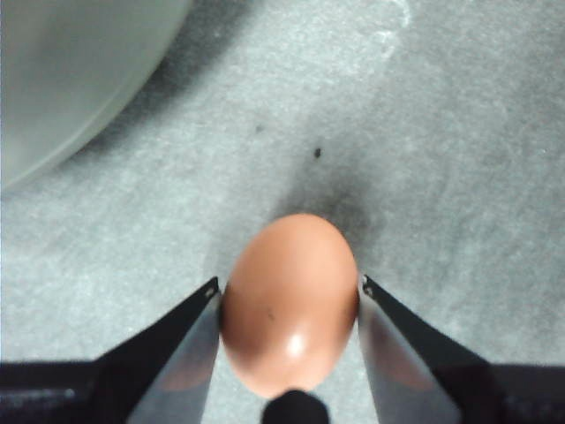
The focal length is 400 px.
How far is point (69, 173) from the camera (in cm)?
16.2
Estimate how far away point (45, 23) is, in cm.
11.7
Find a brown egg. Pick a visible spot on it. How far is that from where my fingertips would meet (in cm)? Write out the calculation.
Where the fingertips would meet: at (289, 287), depth ≈ 13.4 cm
Brown egg: at (289, 304), depth ≈ 10.8 cm
Ahead = object depth - fingertip depth = 10.8 - 13.4 = -2.6 cm
Right of the fingertips ≈ 0.0 cm
Down from the fingertips ≈ -0.1 cm
Straight-line distance = √(ahead² + right² + down²) = √((-2.6)² + 0.0² + (-0.1)²) = 2.6 cm
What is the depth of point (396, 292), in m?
0.149
